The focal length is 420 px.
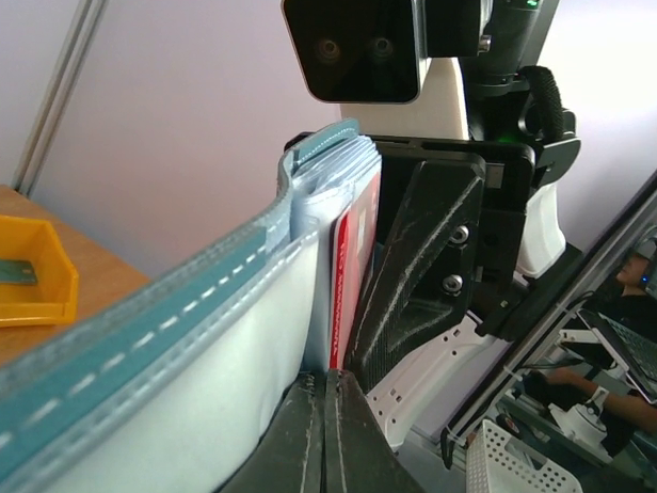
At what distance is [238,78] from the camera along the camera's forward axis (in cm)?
74.5

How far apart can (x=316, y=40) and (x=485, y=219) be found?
97 mm

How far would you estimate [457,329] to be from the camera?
48.4 cm

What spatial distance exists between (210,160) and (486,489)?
0.754 m

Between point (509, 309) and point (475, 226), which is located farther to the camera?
point (509, 309)

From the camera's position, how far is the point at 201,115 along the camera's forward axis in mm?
768

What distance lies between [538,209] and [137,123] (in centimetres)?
72.2

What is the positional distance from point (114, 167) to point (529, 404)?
51.46 inches

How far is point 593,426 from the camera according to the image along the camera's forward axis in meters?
1.250

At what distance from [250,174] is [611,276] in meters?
0.664

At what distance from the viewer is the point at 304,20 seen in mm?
131

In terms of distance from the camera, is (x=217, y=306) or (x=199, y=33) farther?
(x=199, y=33)

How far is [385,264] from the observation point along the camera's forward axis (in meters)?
0.124

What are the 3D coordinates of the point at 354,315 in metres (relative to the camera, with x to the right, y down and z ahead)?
(0.007, 0.019, 0.117)

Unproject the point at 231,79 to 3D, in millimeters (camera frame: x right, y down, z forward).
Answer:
(-174, -301, 747)

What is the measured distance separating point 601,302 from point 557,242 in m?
0.410

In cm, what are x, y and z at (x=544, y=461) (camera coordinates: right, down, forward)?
(44.7, 44.5, 86.4)

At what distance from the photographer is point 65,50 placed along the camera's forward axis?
0.747 m

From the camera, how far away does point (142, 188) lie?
2.663 feet

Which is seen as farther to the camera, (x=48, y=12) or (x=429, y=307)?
(x=48, y=12)

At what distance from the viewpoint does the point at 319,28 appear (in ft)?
0.433

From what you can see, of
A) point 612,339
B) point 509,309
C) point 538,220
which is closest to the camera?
point 538,220

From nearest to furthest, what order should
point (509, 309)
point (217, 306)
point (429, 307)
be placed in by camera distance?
point (217, 306)
point (429, 307)
point (509, 309)
